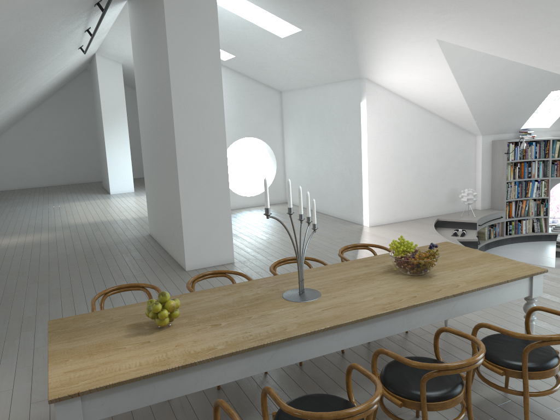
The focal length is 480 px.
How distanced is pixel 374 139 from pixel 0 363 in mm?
6421

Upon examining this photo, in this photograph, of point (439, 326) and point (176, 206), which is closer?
point (439, 326)

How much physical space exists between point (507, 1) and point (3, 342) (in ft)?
19.2

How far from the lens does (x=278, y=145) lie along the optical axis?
11424mm

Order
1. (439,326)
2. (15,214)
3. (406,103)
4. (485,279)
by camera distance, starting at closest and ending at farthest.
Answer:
1. (485,279)
2. (439,326)
3. (406,103)
4. (15,214)

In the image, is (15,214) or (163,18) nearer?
(163,18)

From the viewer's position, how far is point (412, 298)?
124 inches

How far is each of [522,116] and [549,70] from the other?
3.55 metres

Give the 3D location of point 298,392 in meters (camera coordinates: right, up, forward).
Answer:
(0.14, -1.45, 3.56)

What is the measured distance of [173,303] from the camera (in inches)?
112

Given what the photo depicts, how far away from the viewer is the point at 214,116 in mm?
6554

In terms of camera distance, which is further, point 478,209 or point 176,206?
point 478,209

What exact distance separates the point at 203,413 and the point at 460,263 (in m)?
2.23

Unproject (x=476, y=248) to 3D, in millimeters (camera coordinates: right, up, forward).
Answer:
(3327, -899, 8204)

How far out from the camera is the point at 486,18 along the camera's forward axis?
5.09 metres

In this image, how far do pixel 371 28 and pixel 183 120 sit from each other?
8.93 feet

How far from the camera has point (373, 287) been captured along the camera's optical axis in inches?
133

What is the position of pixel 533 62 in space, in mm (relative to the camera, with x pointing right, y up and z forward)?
(2990, 1573, 5717)

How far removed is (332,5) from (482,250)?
5.63m

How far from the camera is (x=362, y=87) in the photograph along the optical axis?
8394 mm

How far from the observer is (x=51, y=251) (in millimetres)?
8073

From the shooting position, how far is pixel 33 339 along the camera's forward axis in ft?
15.4

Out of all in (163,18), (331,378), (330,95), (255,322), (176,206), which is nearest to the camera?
(255,322)
